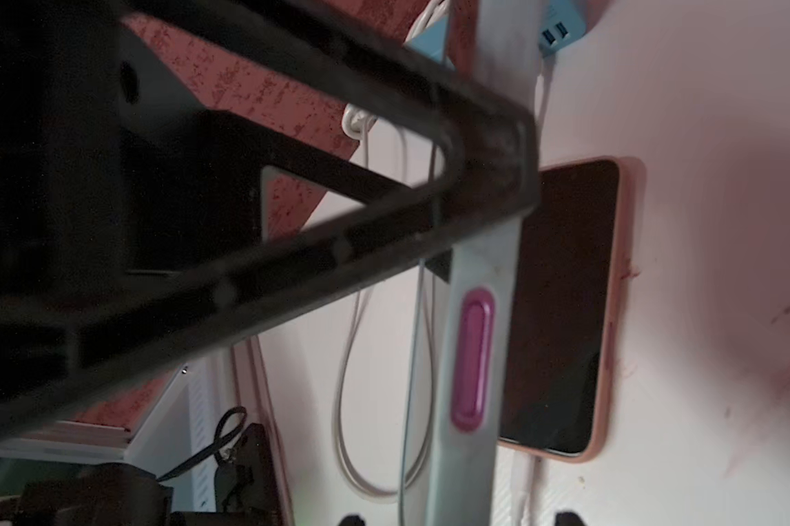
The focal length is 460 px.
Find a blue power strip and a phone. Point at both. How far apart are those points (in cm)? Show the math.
Blue power strip: at (565, 14), depth ≈ 29.6 cm
Phone: at (574, 255), depth ≈ 24.4 cm
Difference in the image plane ≈ 14.6 cm
Depth difference = 29.6 - 24.4 = 5.2 cm
Total distance = √(difference in the image plane² + depth difference²) = √(14.6² + 5.2²) = 15.5 cm
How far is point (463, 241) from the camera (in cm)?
6.9
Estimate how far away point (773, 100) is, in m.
0.214
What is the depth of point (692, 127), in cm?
23.6
